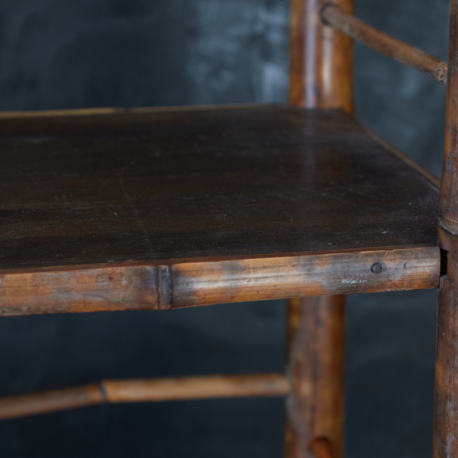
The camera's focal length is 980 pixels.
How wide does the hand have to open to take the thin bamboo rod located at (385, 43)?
0.4 inches
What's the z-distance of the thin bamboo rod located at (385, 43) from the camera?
23.4 inches
